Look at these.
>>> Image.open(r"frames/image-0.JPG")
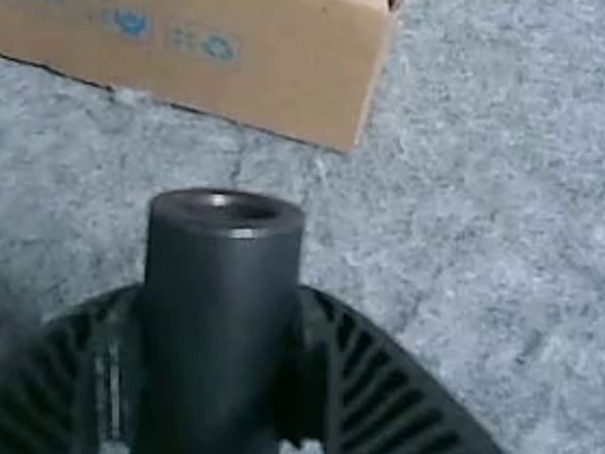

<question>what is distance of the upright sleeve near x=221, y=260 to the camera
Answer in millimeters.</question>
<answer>107 mm.</answer>
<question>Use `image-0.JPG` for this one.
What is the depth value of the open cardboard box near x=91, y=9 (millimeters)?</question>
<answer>231 mm.</answer>
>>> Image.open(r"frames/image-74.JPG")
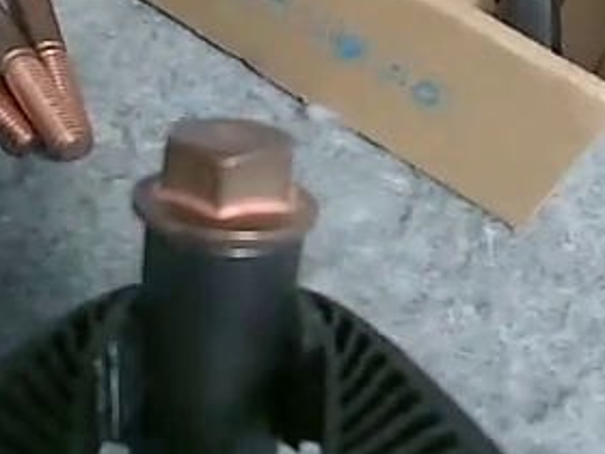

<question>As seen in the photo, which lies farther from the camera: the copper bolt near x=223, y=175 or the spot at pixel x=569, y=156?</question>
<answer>The spot at pixel x=569, y=156.</answer>
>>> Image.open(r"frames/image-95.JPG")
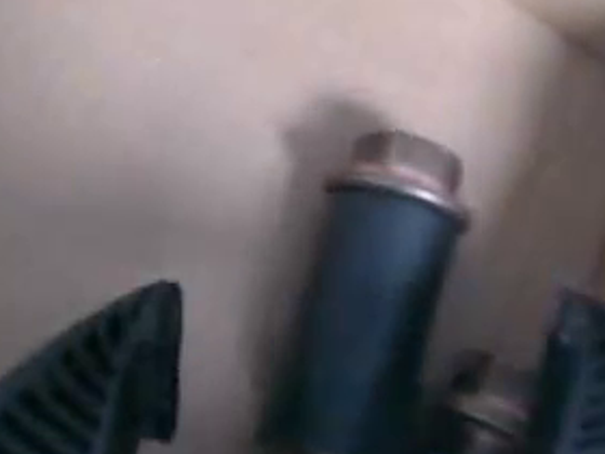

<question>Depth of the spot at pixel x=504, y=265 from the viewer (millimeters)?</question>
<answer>145 mm.</answer>
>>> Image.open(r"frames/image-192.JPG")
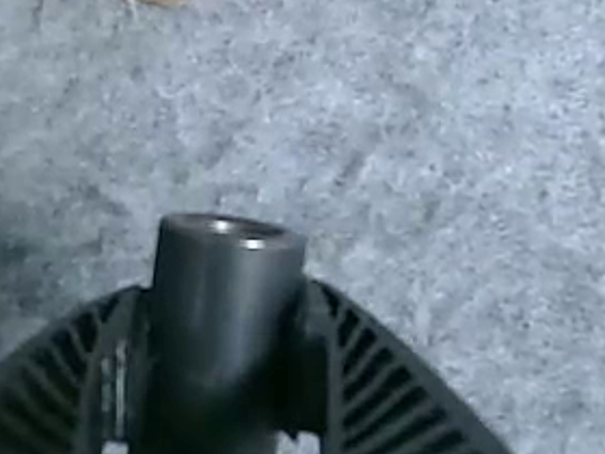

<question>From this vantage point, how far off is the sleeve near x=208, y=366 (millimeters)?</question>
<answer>123 mm.</answer>
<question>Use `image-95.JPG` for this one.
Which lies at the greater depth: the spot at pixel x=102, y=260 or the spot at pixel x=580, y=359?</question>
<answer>The spot at pixel x=102, y=260.</answer>
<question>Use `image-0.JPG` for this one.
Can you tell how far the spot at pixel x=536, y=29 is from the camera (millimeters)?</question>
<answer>287 mm.</answer>
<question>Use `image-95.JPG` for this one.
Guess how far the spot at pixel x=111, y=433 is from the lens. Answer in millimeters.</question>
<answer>98 mm.</answer>
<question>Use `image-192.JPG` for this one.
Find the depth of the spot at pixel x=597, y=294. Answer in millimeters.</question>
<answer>211 mm.</answer>
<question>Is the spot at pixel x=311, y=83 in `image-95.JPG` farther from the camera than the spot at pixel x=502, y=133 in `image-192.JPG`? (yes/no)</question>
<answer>No.</answer>
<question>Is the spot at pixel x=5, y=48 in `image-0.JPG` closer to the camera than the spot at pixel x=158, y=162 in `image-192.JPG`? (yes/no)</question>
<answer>No.</answer>
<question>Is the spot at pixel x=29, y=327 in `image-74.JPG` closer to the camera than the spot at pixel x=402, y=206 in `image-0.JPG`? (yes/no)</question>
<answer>Yes.</answer>
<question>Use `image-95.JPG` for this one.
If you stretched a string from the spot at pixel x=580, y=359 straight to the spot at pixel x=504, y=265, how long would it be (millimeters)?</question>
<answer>36 mm.</answer>
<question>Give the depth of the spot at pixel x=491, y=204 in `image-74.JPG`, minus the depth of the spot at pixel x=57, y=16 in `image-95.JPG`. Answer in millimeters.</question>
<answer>112 mm.</answer>
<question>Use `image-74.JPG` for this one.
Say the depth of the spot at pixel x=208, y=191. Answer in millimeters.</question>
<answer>111 mm.</answer>
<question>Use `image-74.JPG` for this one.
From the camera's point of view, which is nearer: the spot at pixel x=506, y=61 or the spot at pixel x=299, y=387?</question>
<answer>The spot at pixel x=299, y=387.</answer>
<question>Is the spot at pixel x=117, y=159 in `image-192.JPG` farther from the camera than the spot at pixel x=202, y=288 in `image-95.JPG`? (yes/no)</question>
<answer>Yes.</answer>
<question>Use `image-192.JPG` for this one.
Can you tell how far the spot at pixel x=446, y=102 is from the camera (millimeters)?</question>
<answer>228 mm.</answer>
